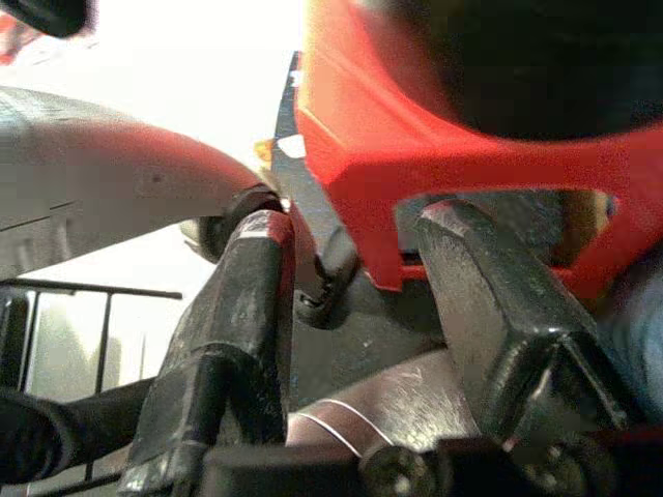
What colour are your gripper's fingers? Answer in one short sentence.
My gripper's fingers are black.
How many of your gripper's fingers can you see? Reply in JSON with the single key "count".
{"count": 2}
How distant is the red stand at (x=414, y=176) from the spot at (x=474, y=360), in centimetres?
20.5
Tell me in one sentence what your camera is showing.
My two gripper fingers reach towards a cluttered area with a red plastic object that has an opening in it, a curved silvery-grey object on the left, a dark surface below and a thin black metal frame at the lower left.
